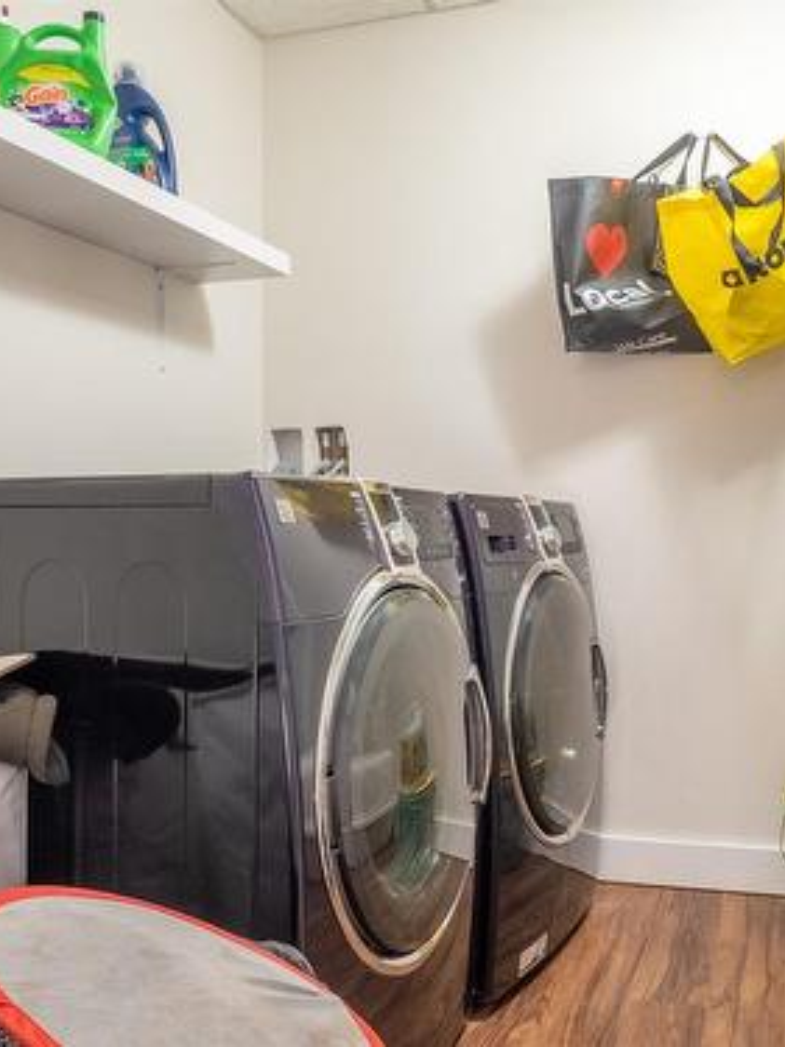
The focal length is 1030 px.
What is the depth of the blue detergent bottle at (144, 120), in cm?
210.7
